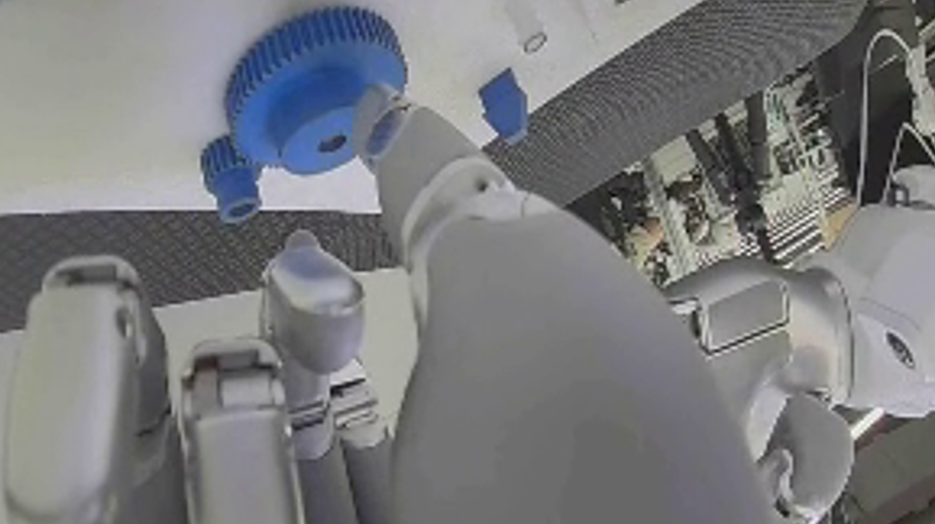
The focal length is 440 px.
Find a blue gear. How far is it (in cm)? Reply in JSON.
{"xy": [292, 98], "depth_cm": 12.6}
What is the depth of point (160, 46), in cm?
9.8
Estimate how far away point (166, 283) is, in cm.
27.1
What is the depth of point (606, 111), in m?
0.331
